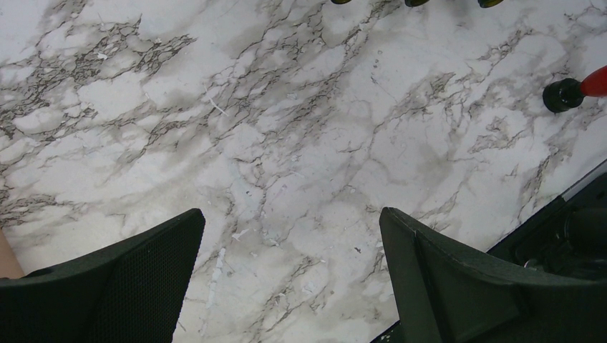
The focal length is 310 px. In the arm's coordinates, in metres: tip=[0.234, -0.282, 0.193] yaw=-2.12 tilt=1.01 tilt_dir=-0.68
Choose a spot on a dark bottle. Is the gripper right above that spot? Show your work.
Dark bottle: at (563, 96)
Going straight down, the gripper lands at: (262, 213)
Offset right in the picture ≈ 0.374 m
Offset up in the picture ≈ 0.149 m
Picture right, in the arm's axes = (cos(yaw), sin(yaw)) = (cos(-2.12), sin(-2.12)) = (-0.522, -0.853)
Picture up, in the arm's axes = (-sin(yaw), cos(yaw)) = (0.853, -0.522)
Move = offset right * picture right + offset up * picture up = 0.374 * (-0.522, -0.853) + 0.149 * (0.853, -0.522) = (-0.068, -0.397) m
Target = tip + move = (0.234, -0.282) + (-0.068, -0.397) = (0.166, -0.679) m
Length of the move = sqrt((-0.068)^2 + (-0.397)^2) = 0.403 m
Lined up (within 0.02 m)? 0.403 >= 0.02, so no
